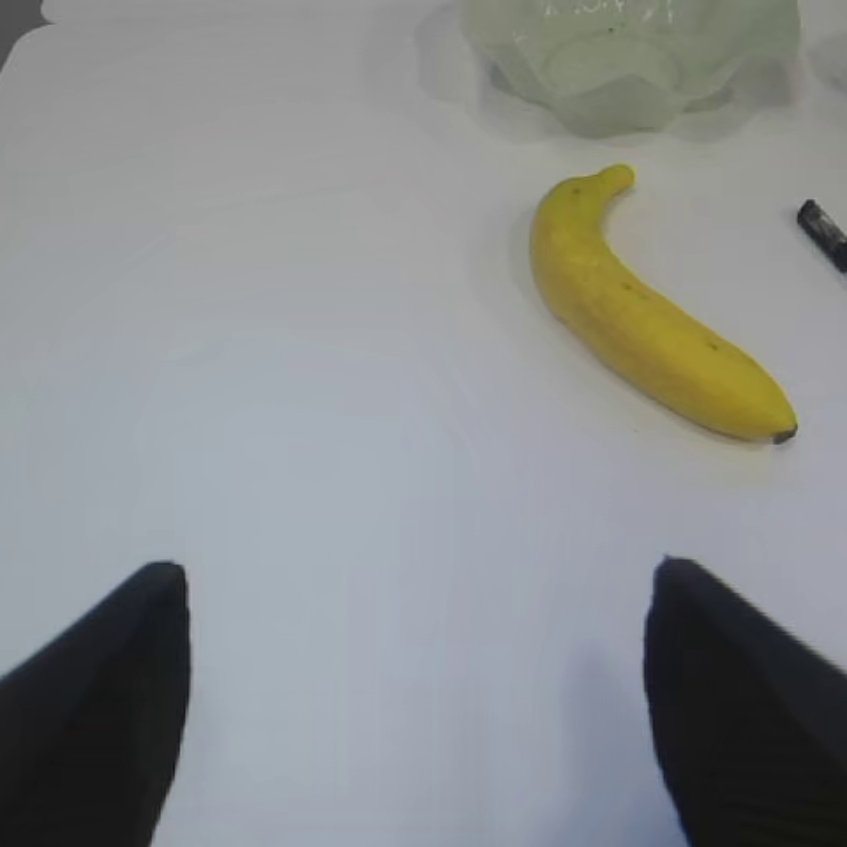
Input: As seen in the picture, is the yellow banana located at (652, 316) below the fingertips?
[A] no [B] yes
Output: [A]
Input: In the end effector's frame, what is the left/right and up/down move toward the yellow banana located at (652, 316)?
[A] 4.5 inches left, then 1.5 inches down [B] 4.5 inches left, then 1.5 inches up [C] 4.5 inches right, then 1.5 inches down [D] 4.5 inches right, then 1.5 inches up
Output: [C]
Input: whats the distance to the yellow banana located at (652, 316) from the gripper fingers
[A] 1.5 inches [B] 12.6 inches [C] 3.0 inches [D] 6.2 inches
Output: [B]
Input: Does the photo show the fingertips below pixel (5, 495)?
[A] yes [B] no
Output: [A]
